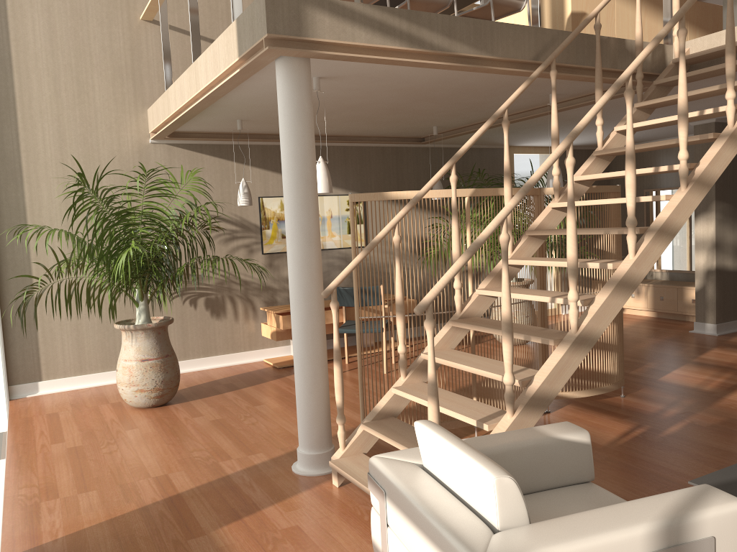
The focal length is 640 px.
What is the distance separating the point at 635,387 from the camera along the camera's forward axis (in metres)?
5.25

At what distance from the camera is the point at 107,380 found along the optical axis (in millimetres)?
6320

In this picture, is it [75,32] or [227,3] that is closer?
[75,32]

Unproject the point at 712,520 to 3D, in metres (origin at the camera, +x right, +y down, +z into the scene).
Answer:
(0.99, 0.71, 1.84)

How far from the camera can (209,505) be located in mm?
3394

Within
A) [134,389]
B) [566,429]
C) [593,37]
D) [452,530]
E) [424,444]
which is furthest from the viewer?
[134,389]

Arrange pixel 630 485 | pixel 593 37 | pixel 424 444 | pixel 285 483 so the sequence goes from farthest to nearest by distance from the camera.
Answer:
pixel 593 37 > pixel 285 483 > pixel 630 485 > pixel 424 444

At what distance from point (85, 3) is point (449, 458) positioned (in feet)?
19.4

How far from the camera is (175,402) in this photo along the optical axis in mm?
5489

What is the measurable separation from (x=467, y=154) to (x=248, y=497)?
592 cm

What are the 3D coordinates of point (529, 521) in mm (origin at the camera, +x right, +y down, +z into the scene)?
(465, 711, 1847)

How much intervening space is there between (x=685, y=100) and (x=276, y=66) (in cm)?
223

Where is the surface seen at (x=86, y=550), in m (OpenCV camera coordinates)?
(-1.32, 1.28, 2.98)

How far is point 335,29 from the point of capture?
355 cm

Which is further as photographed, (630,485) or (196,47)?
(196,47)

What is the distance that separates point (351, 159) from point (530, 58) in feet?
11.5

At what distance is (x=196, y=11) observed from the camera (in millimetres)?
4718

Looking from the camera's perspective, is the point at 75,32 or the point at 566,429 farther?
the point at 75,32

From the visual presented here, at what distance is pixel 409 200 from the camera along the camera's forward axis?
792cm

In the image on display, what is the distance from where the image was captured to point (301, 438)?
379cm

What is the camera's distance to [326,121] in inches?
249

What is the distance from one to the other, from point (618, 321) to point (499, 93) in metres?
2.09

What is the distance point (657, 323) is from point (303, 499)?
619cm
